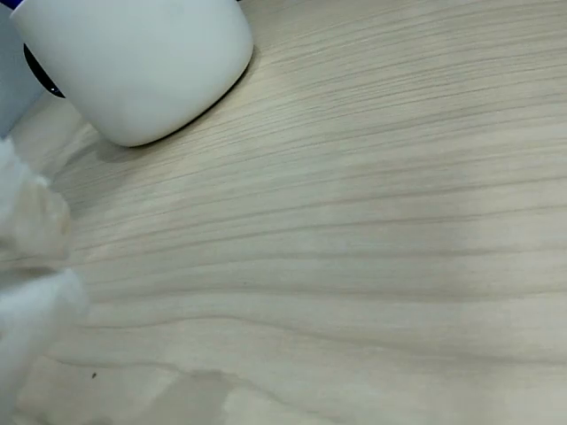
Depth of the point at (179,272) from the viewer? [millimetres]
The point at (179,272) sits about 134mm away.
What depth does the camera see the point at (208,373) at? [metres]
Roughly 0.105m from the viewpoint.
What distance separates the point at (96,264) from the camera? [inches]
6.3in, roughly.
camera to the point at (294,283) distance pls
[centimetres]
11.1cm.
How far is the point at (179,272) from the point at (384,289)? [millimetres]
~60mm
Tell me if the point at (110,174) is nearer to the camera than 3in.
Nope.
